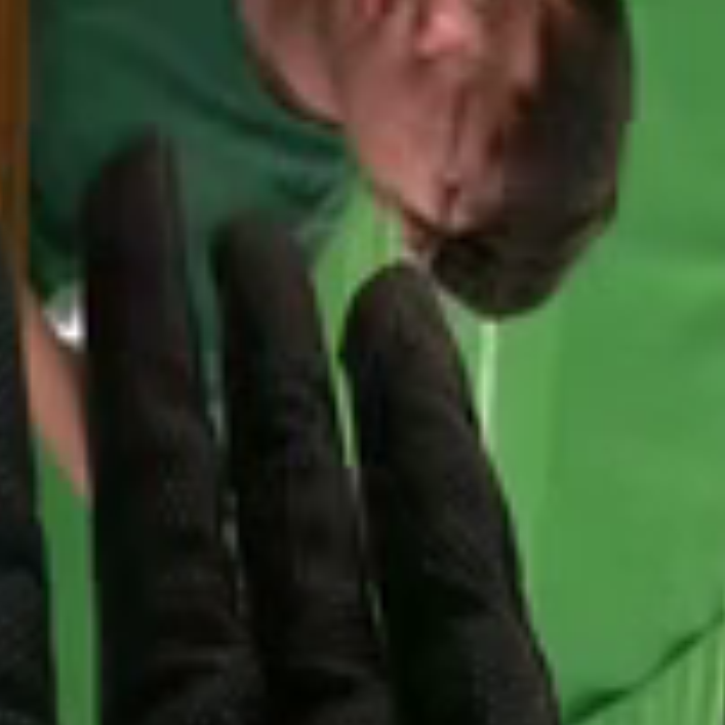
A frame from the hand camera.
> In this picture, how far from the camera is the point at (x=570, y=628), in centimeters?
137.4 cm
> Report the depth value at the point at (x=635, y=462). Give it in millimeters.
1374 mm
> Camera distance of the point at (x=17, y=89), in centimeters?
45.5 cm
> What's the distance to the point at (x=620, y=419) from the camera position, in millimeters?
1370 mm
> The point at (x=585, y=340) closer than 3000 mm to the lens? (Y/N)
Y
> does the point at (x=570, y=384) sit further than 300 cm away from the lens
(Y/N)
N
